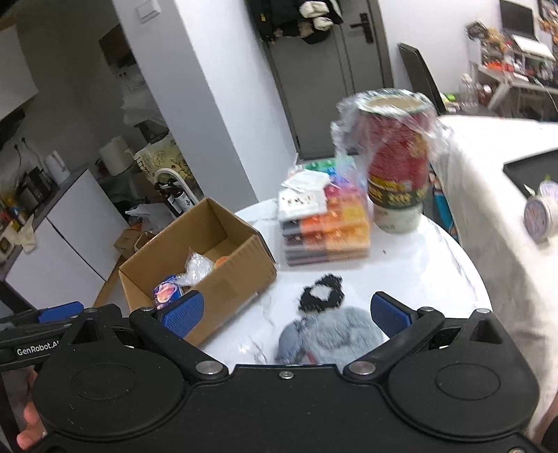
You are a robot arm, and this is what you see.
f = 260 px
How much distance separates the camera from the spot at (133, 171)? 1.60 m.
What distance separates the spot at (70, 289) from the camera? 1.21 m.
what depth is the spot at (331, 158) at 1.96 m.
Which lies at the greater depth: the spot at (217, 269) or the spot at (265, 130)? The spot at (265, 130).
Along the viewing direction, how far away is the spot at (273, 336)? 0.33 m.
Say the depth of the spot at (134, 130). 1.79 m.
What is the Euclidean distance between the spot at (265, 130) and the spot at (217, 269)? 1.22 m.
